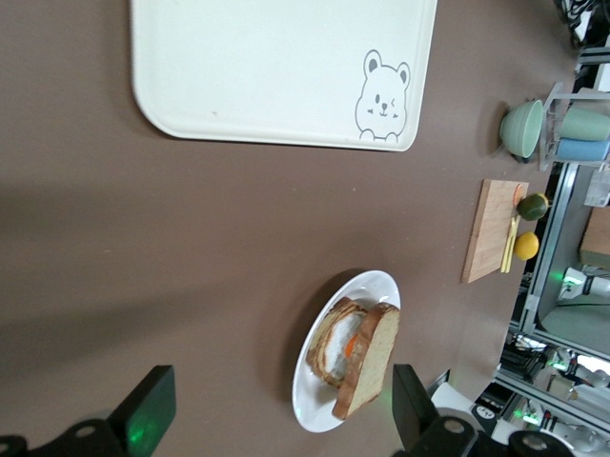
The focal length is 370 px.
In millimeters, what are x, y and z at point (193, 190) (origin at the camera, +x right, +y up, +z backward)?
(-93, 34, -300)

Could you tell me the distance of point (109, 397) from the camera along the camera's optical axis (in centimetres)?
28.7

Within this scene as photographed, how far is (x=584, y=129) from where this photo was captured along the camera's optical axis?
3.174 feet

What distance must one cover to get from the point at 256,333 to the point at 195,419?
0.099 metres

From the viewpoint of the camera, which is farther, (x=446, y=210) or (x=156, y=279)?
(x=446, y=210)

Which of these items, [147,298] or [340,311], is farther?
[340,311]

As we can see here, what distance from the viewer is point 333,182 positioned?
0.427 meters

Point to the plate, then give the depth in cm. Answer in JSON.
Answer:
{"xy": [319, 405], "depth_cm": 50.0}

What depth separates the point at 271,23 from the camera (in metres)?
0.313

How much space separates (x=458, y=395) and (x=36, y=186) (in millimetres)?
957

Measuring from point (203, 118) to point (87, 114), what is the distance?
8.2 centimetres

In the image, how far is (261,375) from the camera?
41.5 centimetres

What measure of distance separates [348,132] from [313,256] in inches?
5.81

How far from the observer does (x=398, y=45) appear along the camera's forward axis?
1.482 feet

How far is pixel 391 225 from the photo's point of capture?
0.549m

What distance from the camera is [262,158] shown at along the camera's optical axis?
0.343 metres

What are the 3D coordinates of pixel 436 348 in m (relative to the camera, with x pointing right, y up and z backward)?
(0.289, -0.262, -0.830)

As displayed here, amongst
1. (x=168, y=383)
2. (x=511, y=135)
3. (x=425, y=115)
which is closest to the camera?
(x=168, y=383)
